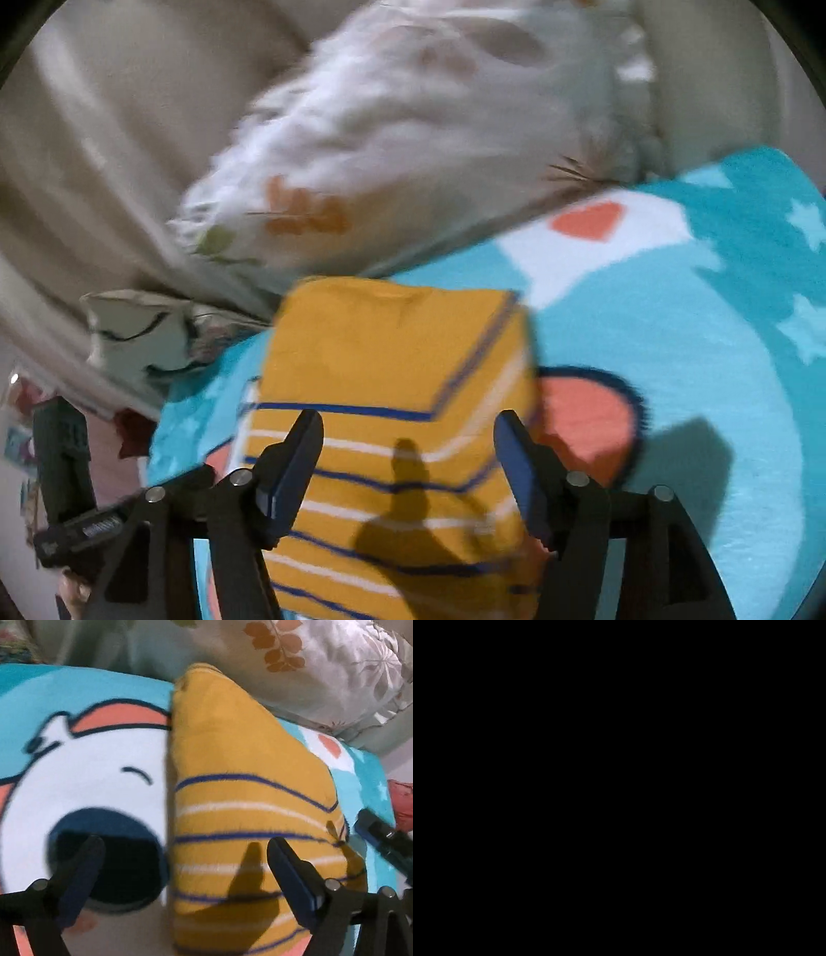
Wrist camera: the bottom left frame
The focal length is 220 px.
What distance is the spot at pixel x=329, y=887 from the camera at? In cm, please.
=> 7.2 centimetres
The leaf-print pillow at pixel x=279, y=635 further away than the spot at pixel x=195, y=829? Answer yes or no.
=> yes
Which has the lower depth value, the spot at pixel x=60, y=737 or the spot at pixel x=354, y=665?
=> the spot at pixel x=60, y=737
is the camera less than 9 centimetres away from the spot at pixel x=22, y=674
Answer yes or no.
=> no
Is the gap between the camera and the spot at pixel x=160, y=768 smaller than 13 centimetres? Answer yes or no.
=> no
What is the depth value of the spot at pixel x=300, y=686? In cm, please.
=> 24.7 centimetres
